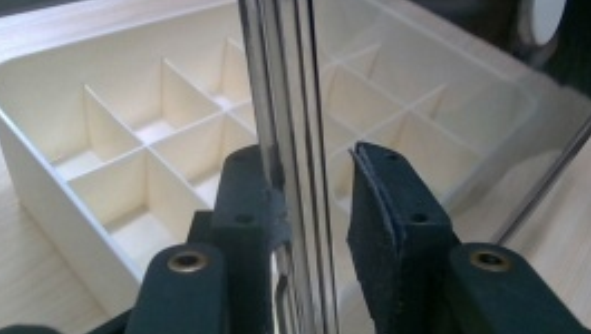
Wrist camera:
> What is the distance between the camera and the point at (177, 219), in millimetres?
261
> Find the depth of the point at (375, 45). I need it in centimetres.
12.6
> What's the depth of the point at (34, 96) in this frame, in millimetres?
255
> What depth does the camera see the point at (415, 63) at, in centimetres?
15.5
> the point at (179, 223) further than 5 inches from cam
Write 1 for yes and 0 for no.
1
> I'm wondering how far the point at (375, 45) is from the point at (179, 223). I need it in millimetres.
171
